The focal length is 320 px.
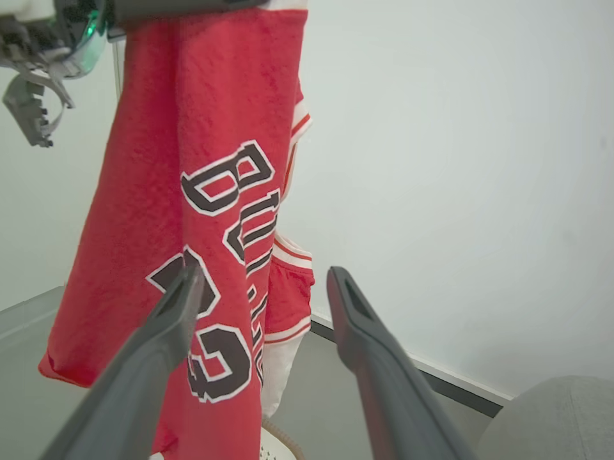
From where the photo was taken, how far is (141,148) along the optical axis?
0.139 m

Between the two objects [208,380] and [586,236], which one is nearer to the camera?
[208,380]

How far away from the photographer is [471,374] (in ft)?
2.337

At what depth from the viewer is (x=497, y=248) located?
62.4 cm

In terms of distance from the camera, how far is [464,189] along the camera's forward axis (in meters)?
0.625

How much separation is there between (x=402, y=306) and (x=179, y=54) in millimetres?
717

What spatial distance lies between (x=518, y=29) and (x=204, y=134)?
0.603 metres

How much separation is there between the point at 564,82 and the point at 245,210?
0.593 meters

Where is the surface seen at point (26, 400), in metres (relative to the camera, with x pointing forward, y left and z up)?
(0.416, 0.451, -0.274)

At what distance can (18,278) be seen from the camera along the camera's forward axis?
559mm

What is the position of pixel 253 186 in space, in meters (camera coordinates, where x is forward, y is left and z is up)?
(0.166, 0.029, 0.023)

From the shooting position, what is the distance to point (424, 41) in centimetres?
59.2

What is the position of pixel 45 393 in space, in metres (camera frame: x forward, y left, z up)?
(0.431, 0.428, -0.268)

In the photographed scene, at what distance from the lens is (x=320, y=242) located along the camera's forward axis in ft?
2.643

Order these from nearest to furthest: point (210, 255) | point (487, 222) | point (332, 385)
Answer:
point (210, 255) < point (487, 222) < point (332, 385)

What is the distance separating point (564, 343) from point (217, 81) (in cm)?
75.6

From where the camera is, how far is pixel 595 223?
54.6 centimetres

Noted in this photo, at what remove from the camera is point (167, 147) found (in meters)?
0.142

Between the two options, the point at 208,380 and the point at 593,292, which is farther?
the point at 593,292

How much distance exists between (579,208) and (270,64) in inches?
23.89

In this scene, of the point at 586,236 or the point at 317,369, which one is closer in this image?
the point at 586,236

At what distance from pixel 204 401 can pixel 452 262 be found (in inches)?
24.70

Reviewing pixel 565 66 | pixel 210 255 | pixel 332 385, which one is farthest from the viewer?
pixel 332 385
